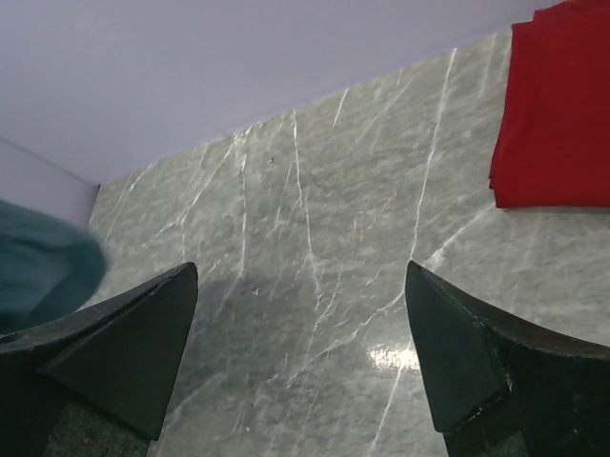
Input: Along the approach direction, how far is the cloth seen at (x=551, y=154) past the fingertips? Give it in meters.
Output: Approx. 0.181 m.
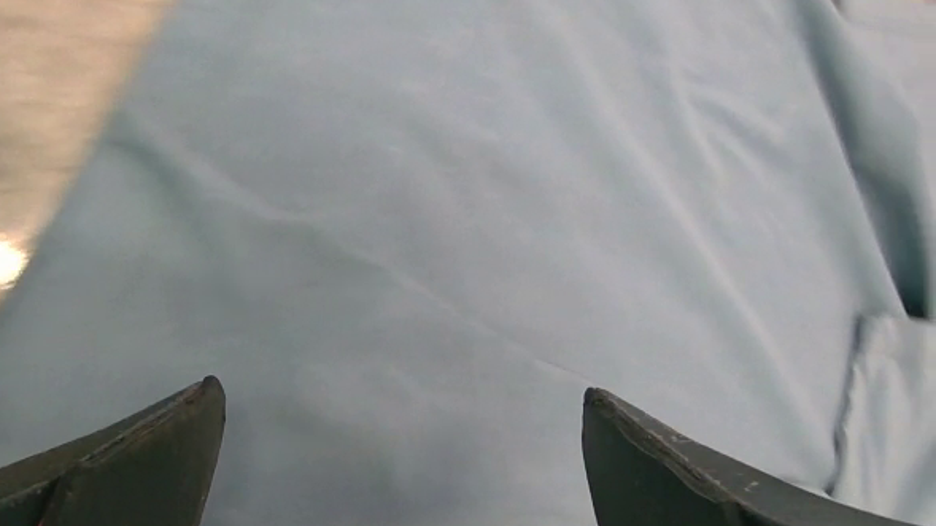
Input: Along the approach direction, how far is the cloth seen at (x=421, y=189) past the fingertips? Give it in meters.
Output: Approx. 0.110 m.
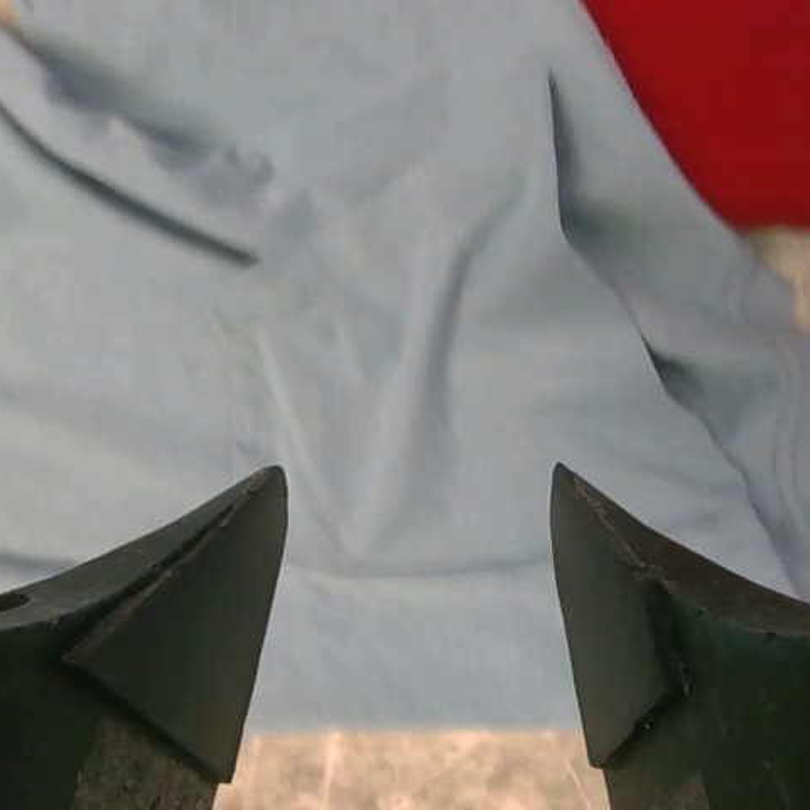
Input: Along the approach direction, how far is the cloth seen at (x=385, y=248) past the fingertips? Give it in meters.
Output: Approx. 0.161 m.
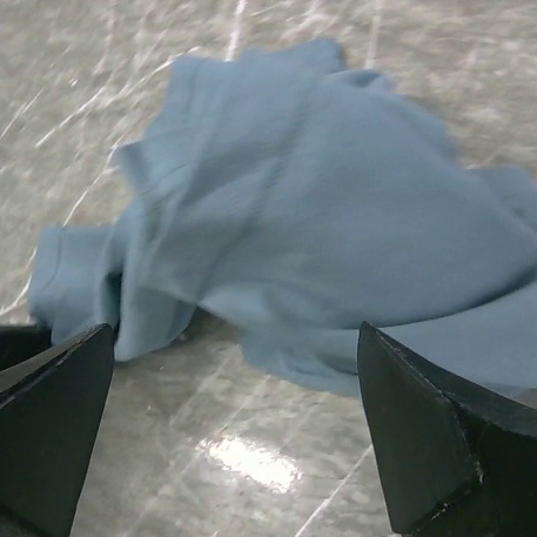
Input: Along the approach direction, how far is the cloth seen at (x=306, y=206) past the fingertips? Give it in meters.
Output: Approx. 0.024 m.
